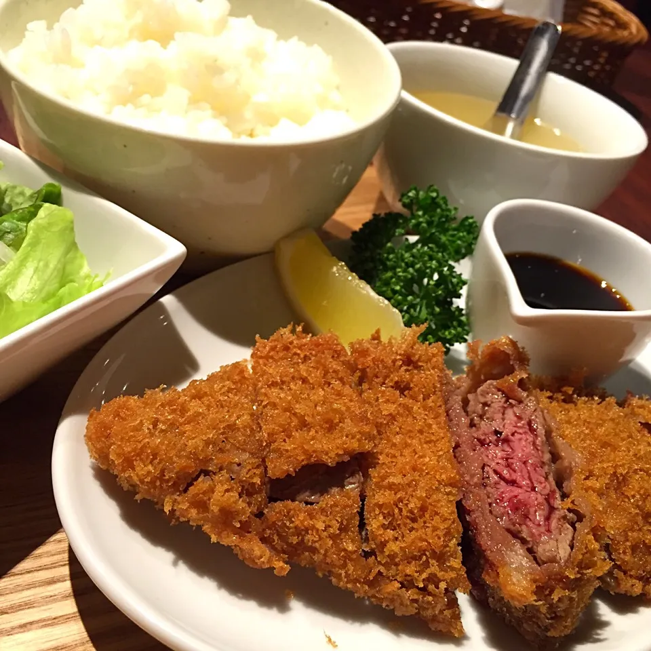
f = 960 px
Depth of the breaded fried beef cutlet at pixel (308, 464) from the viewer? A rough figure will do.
264 mm
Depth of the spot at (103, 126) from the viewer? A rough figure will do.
286 mm
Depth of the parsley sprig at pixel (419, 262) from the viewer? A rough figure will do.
333 mm
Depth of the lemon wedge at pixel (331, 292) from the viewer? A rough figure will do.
326 mm
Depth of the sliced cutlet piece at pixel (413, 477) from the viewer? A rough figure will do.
265 mm
